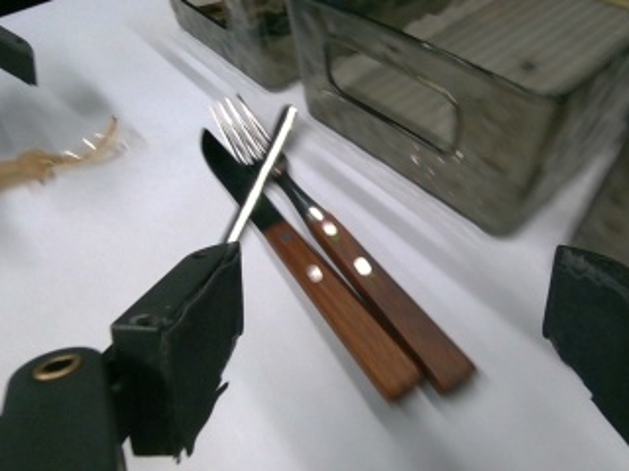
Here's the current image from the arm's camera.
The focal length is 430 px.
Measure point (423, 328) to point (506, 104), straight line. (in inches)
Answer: Somewhere around 3.4 in.
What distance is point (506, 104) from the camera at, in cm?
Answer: About 14.3 cm.
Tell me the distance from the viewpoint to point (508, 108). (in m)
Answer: Maybe 0.143 m.
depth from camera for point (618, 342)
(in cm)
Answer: It's about 7.1 cm away.
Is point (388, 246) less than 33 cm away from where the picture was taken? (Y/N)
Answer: Y
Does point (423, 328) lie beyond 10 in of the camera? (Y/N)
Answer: N
